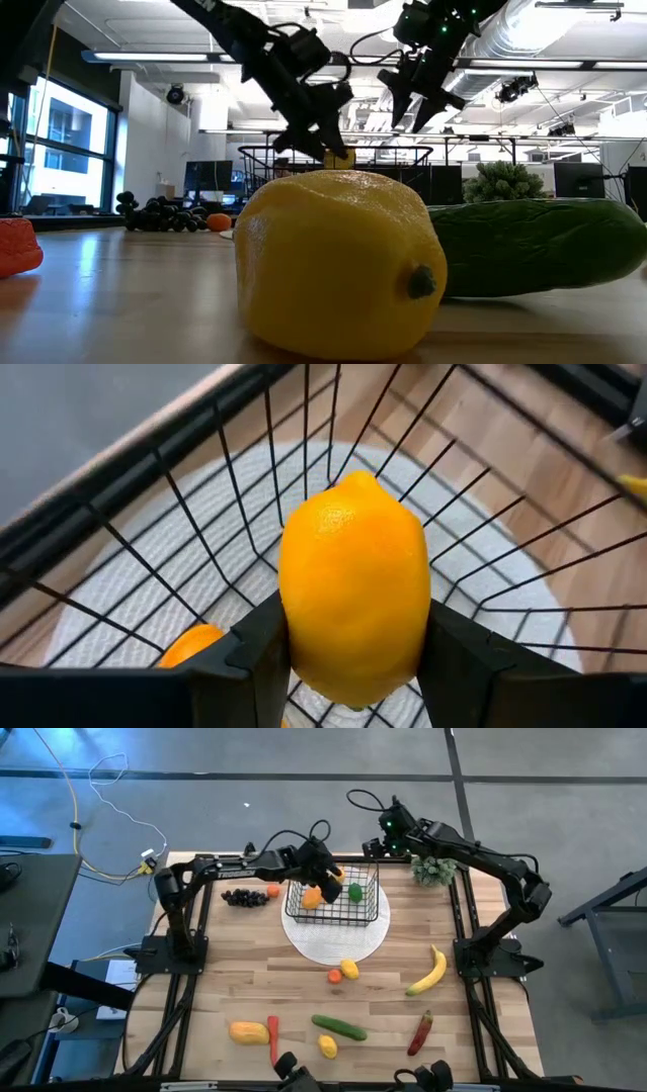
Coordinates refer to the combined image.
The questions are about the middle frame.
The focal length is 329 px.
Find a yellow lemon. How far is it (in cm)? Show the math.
Location: (353, 602)
Edges: (282, 602), (430, 579)
Span in the image = sqrt((430 - 282)^2 + (602 - 579)^2) = 150 px
True span ≈ 4.0 cm
Depth = focal length * true span / span in the image = 329 * 4.0 / 150 = 8.8 cm
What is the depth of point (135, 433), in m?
0.251
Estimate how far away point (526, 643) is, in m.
0.252
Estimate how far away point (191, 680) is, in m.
0.037
